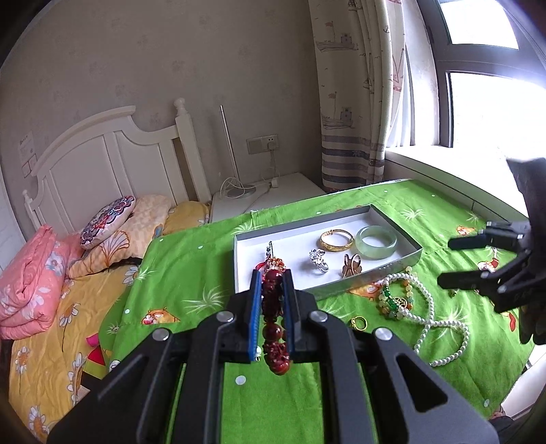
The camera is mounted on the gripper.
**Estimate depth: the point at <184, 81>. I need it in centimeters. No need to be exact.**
Approximately 85 cm

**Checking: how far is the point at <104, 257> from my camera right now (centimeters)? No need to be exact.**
Approximately 69 cm

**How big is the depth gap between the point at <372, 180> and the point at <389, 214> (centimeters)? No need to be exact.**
Approximately 30 cm

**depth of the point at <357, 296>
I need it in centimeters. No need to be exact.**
Approximately 27 cm

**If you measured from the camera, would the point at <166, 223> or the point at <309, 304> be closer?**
The point at <309, 304>

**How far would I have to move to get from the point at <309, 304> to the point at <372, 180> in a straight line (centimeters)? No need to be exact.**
Approximately 77 cm

